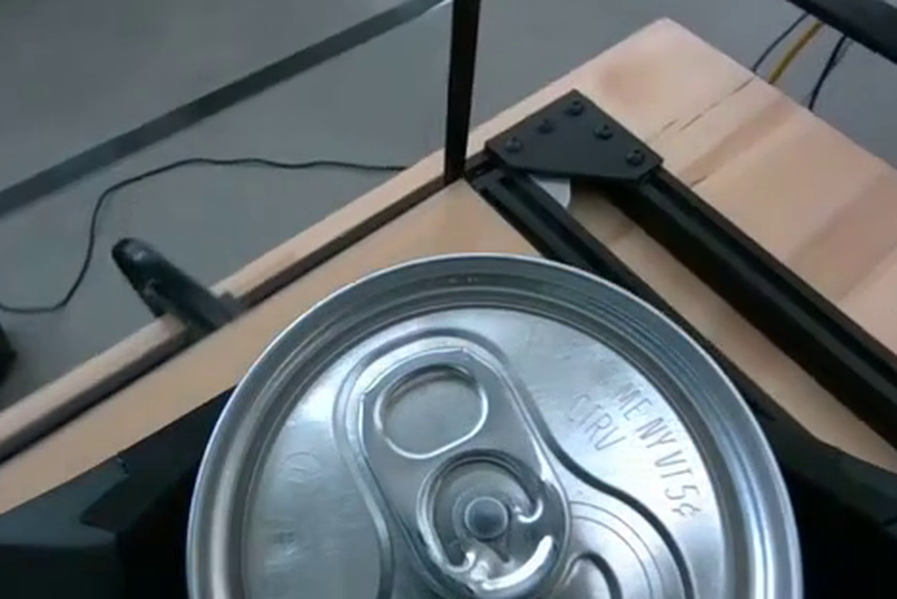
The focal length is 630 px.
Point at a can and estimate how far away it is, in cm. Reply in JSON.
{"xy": [490, 481], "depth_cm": 7.4}
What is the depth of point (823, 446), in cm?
7.8
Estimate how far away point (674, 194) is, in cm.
29.6
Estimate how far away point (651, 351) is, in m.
0.08
